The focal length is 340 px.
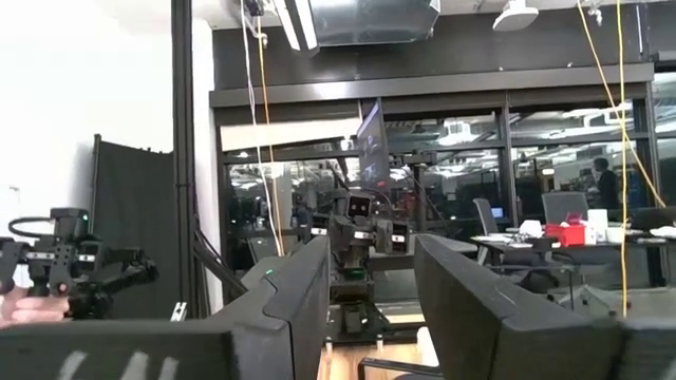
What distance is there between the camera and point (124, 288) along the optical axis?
2.561 ft

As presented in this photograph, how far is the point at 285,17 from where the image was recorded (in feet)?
6.93

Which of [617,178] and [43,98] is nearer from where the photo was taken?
[43,98]

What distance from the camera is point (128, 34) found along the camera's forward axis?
3.04m

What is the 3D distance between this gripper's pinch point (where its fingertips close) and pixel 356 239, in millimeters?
506

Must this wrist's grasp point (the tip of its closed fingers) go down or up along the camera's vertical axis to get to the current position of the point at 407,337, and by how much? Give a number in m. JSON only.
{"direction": "down", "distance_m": 0.298}

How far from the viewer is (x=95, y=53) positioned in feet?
8.96

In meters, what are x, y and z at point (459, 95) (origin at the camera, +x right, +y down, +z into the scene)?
(1.228, -1.009, 3.586)

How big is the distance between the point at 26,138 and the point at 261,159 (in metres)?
1.88

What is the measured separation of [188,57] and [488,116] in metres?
3.50

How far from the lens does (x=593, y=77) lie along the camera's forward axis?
3454 millimetres

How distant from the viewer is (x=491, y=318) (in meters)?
0.06

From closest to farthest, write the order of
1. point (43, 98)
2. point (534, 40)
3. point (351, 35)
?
point (43, 98)
point (351, 35)
point (534, 40)

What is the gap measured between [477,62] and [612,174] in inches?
72.78

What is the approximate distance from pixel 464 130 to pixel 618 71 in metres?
1.62

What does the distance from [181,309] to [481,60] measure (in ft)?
11.94

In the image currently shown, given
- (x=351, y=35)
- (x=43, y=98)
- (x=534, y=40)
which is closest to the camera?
(x=43, y=98)

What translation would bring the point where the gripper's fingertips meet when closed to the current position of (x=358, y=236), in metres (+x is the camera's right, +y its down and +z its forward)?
(0.017, 0.063, 0.500)

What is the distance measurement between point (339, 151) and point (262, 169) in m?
0.84

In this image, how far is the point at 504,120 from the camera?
11.884ft

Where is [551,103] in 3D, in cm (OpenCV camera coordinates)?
(221.4, -92.8, 359.8)

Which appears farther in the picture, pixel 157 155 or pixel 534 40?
pixel 534 40

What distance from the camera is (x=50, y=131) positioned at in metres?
2.36

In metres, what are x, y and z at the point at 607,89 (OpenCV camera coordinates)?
(2.730, -1.055, 3.489)

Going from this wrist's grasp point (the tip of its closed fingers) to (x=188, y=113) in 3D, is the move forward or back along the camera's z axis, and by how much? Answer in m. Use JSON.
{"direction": "forward", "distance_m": 0.665}

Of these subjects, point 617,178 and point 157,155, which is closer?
point 157,155

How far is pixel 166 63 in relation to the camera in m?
3.40
